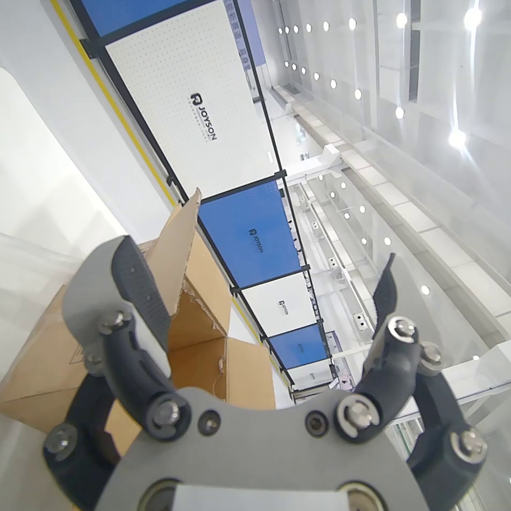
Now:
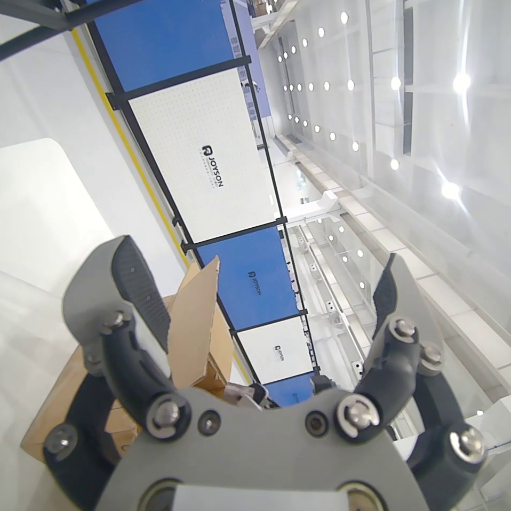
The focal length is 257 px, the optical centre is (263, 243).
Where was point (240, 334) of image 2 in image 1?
[244, 291]
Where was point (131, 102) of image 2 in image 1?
[108, 47]
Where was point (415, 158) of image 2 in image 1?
[421, 105]
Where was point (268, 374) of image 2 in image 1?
[273, 327]
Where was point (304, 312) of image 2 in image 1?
[306, 268]
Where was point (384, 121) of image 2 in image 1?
[389, 64]
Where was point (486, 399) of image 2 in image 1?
[483, 345]
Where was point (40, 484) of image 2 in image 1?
[18, 445]
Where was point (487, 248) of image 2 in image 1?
[492, 198]
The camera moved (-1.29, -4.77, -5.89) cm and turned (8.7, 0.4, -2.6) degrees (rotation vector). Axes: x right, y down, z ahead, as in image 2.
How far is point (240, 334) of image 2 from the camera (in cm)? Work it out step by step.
In image 1: (244, 291)
Lens distortion: small
Corrected for the turn = (244, 291) rotated by (-8.7, -0.4, 2.6) degrees = (238, 332)
Shift in x = 238 - 240 = -2 px, too small to triangulate
Estimated depth ≈ 364.5 cm
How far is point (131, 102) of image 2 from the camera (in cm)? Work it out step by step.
In image 1: (108, 47)
Lens distortion: too large to triangulate
Estimated depth ≈ 203.5 cm
